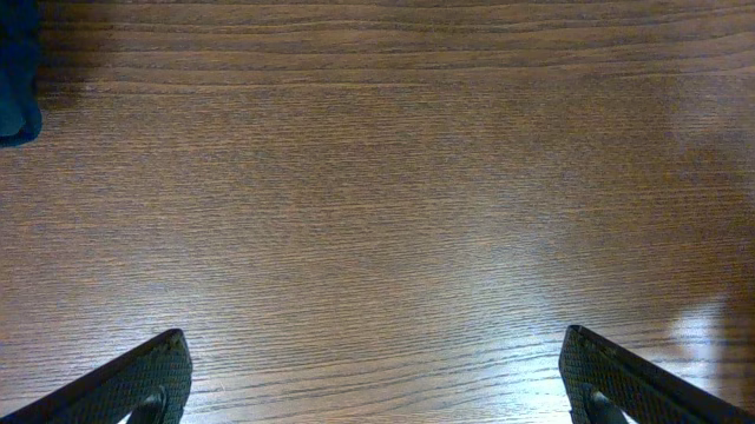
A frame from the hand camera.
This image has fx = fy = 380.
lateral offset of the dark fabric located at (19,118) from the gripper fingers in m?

left by 0.125 metres

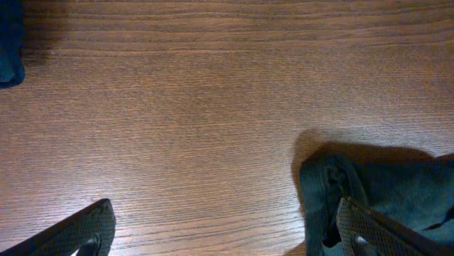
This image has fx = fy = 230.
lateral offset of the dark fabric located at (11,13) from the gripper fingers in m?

left by 0.132 metres

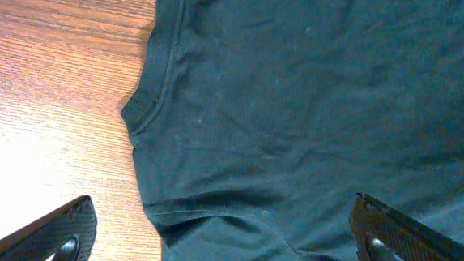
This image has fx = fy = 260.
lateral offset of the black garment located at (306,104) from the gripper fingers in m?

right by 0.072 metres

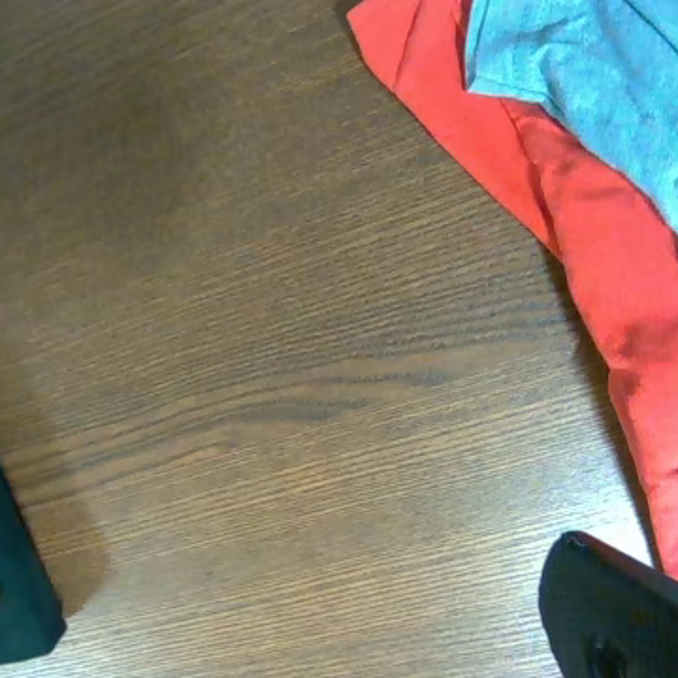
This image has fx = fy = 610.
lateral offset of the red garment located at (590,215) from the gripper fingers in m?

right by 0.121 metres

